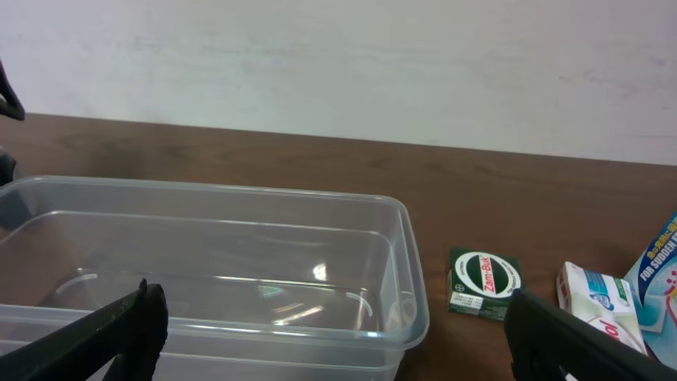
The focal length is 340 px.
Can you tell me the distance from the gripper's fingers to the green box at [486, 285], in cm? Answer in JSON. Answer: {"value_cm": 24}
